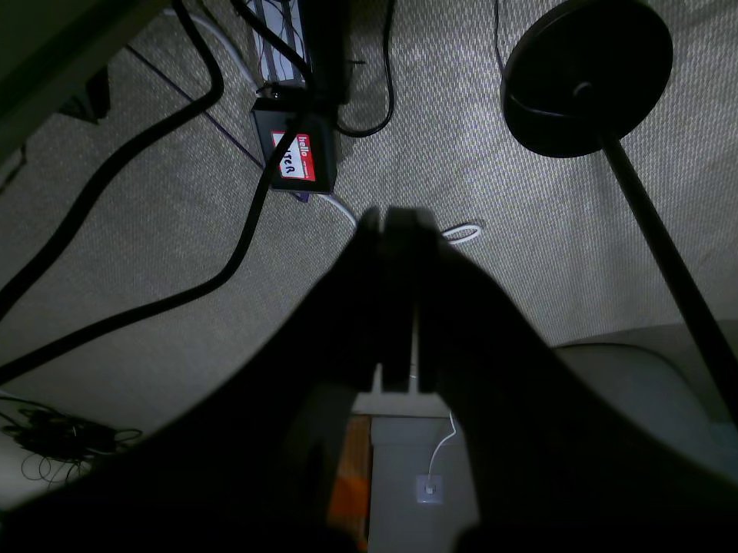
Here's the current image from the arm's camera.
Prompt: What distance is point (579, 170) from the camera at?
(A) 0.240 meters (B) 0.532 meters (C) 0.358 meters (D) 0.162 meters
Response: B

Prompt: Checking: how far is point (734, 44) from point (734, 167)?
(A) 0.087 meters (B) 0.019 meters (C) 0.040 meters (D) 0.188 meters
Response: D

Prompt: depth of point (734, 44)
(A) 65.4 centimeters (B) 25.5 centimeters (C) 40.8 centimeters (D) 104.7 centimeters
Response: C

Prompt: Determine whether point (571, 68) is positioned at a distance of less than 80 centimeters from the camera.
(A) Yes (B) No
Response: A

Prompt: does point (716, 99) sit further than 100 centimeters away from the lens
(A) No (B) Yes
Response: A

